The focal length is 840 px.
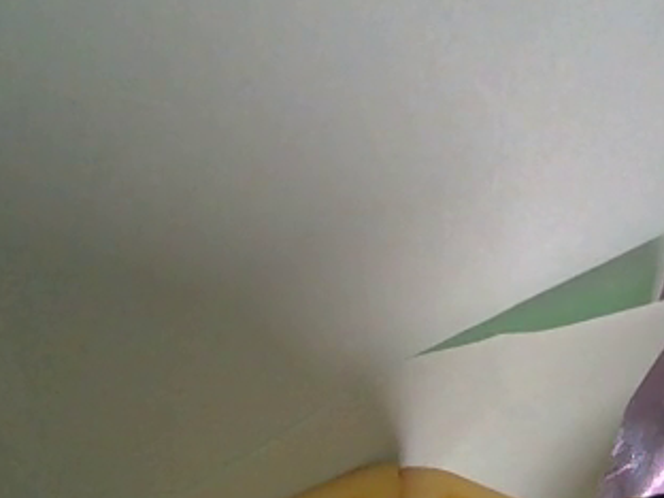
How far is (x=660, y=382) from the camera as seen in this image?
159 mm

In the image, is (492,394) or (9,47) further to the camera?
(492,394)

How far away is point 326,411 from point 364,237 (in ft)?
0.061

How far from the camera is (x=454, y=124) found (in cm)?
7.4

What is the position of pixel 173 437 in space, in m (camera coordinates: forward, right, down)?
(0.068, -0.012, 0.015)

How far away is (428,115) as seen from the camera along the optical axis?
7.1cm

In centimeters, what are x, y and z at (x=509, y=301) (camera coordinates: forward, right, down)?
(9.6, 2.1, 0.6)

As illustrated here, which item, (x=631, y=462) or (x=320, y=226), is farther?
(x=631, y=462)

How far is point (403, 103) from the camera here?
68 mm

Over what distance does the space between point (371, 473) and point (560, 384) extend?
3.9cm

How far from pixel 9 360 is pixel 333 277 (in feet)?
0.091

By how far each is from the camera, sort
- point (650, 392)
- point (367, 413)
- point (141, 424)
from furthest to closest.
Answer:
point (650, 392)
point (367, 413)
point (141, 424)

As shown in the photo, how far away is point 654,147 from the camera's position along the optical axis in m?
0.107

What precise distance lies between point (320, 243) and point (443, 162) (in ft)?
0.049

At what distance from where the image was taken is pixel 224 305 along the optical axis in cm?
6.5

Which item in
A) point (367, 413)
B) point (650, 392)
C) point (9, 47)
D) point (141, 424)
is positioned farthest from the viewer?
point (650, 392)

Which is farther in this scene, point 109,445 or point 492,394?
point 492,394

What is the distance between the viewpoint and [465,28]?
69 millimetres

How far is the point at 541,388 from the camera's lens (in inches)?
4.41

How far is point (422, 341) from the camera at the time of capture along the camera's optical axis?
87 mm

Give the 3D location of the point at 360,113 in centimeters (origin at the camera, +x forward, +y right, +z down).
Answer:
(6.5, 0.2, -1.1)

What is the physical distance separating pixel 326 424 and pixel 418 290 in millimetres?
16
